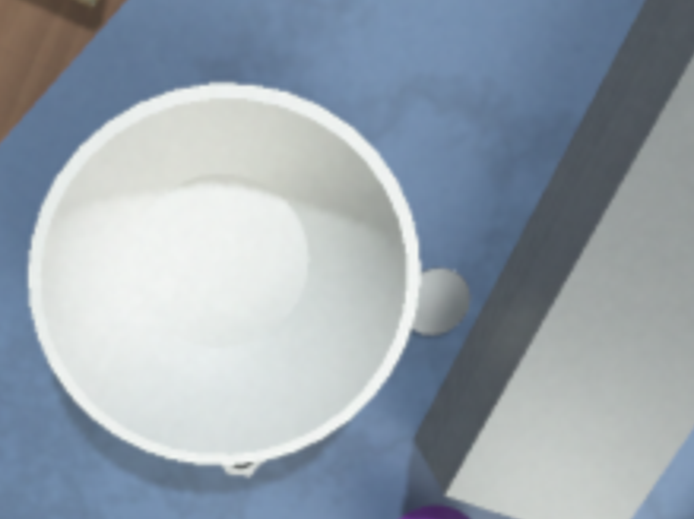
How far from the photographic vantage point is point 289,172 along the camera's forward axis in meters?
0.22

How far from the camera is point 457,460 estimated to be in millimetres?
221

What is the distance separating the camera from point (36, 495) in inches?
9.22

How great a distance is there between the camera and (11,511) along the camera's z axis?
0.23 metres

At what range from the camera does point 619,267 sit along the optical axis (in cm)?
21.1

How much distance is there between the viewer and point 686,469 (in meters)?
0.27
